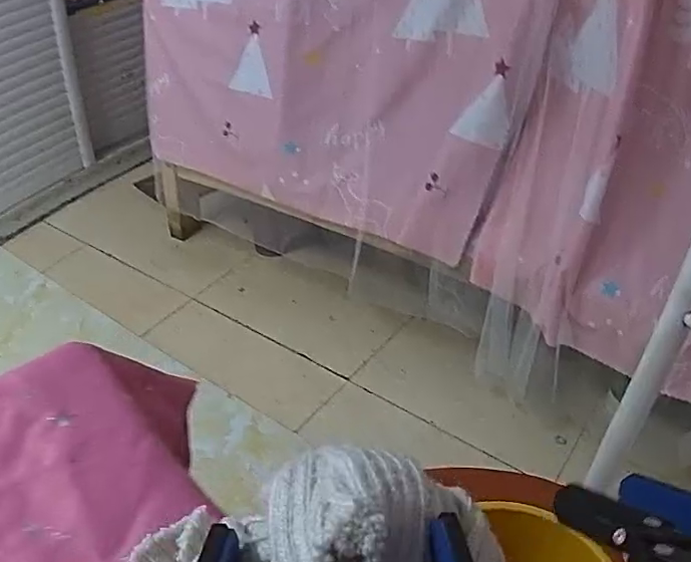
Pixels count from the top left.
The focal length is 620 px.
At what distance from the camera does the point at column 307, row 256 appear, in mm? 1651 mm
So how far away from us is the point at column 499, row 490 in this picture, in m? 0.637 m
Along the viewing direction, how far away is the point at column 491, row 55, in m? 1.089 m
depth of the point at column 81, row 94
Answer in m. 1.943 m
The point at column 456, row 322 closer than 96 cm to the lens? nope
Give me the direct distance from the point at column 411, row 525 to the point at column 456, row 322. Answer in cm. 125.6 cm
